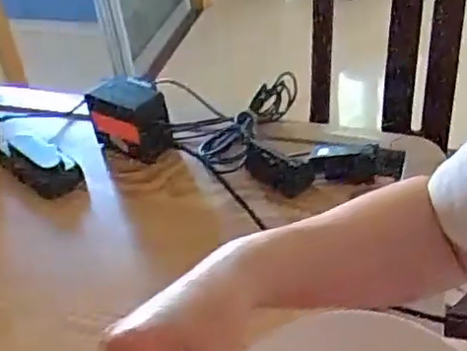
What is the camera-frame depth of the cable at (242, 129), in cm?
78.3
